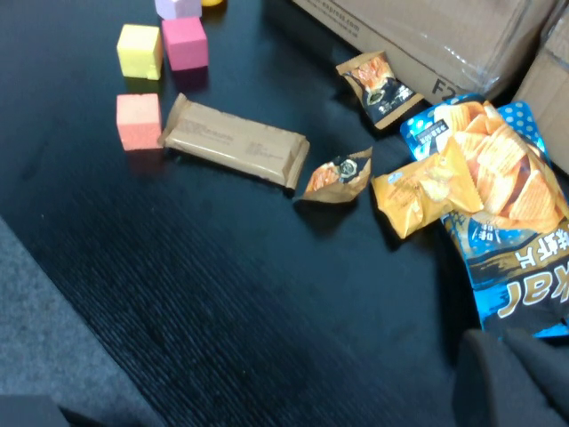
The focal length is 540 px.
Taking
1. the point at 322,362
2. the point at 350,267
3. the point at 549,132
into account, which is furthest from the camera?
the point at 549,132

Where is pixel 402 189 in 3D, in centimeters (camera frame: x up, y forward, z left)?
(3.2, 47.6, -10.5)

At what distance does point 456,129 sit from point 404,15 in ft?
0.446

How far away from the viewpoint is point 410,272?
0.462 metres

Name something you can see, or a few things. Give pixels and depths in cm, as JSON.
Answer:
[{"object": "flat brown bar", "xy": [236, 142], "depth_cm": 49.8}]

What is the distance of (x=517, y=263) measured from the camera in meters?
0.427

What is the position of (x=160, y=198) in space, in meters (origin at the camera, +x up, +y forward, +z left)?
(0.024, 0.479, 0.108)

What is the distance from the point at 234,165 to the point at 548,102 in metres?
0.300

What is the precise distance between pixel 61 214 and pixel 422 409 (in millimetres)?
331

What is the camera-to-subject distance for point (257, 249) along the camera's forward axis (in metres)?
0.461

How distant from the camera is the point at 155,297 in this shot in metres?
0.431

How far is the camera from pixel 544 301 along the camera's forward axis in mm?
419

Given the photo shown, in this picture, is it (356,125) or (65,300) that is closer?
(65,300)

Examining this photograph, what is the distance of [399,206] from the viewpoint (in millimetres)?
476

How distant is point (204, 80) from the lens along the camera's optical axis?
556 mm

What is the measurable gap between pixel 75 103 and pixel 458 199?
36.7cm

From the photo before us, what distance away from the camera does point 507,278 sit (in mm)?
418

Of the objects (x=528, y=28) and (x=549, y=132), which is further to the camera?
(x=549, y=132)
